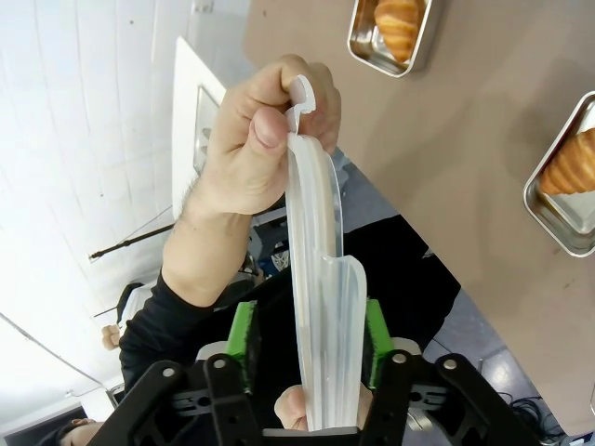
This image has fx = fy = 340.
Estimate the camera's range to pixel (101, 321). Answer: 2.78 m.
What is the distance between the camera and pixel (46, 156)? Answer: 1.38 m.
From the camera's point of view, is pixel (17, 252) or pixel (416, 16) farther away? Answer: Pixel (17, 252).
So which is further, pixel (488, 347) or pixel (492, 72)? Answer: Pixel (488, 347).
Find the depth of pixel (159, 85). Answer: 1.53 m.
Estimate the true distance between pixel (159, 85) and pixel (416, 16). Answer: 1.49 m.
